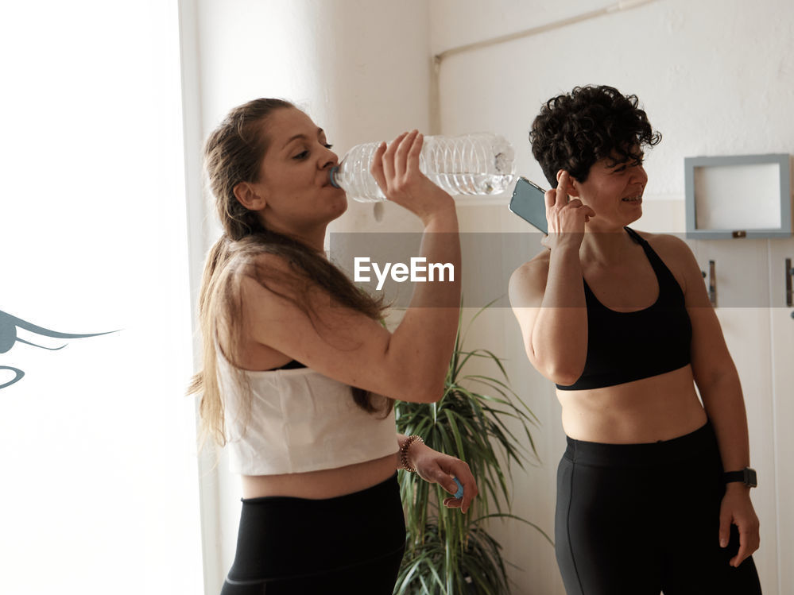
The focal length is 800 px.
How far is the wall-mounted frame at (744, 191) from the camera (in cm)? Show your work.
Endpoints: (685, 196), (791, 196)
Real size ≈ 31.6 cm
Apparent size = 791 - 685 = 106 px
Distance from the camera = focal length · real size / apparent size = 800 · 31.6 / 106 = 238.5 cm
